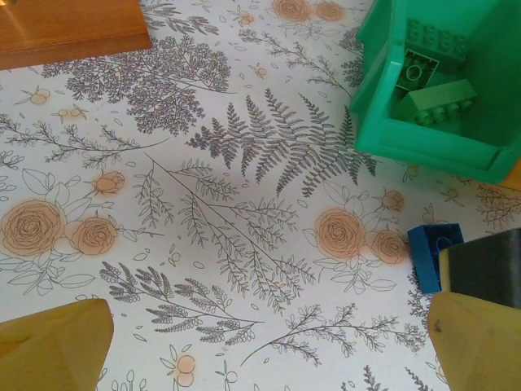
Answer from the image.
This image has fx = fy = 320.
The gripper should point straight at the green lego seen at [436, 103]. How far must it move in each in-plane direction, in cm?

right by 14.1 cm, then up by 2.7 cm

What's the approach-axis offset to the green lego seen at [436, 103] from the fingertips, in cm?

19.9 cm

